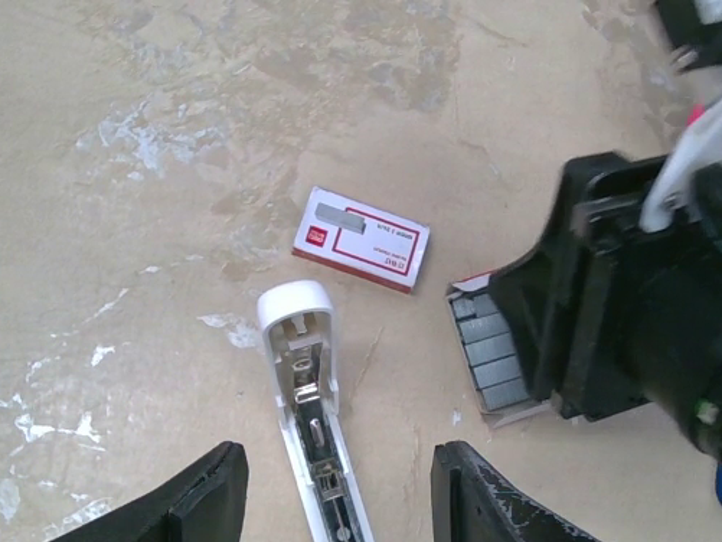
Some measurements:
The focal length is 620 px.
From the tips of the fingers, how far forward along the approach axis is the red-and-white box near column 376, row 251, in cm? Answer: The red-and-white box near column 376, row 251 is 18.4 cm ahead.
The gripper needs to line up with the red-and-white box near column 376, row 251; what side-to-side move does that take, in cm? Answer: It comes to 0.6 cm right.
